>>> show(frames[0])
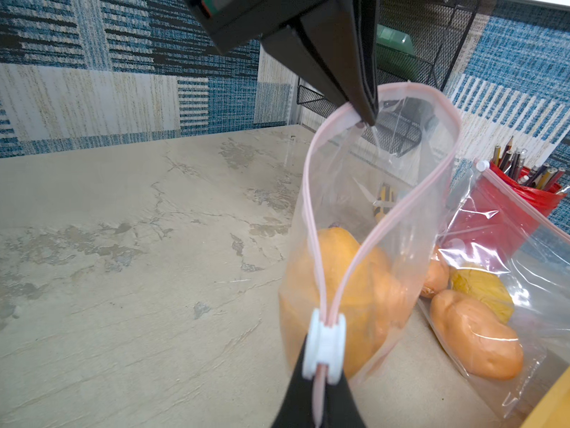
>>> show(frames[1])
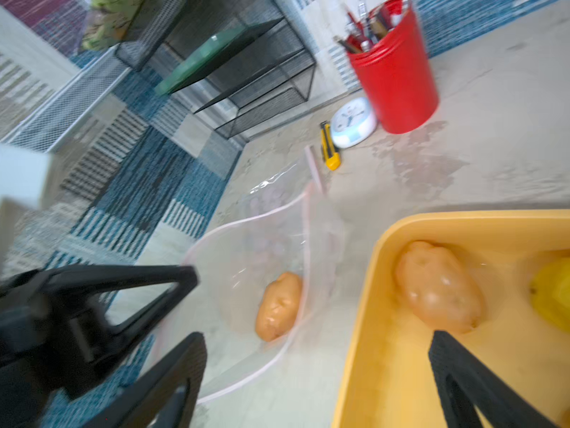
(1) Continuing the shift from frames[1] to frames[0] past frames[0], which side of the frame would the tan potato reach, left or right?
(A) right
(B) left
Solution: (A)
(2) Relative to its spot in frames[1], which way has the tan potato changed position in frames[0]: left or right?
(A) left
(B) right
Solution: (B)
